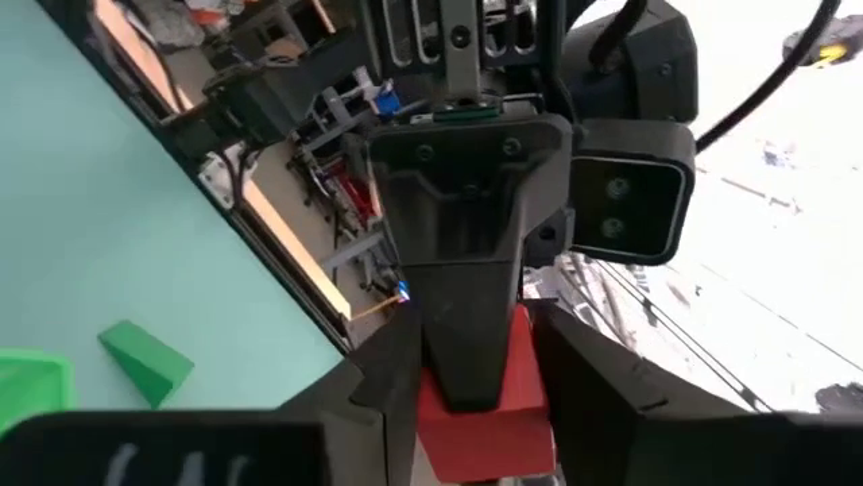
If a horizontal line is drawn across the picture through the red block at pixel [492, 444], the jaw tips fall above it.
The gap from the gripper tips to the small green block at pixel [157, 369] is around 27.4cm.
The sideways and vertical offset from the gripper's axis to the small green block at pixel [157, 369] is 19.7cm left and 12.4cm down.
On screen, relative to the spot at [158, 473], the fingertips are higher.
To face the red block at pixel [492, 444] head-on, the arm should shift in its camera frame down.
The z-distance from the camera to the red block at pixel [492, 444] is 9.5cm.
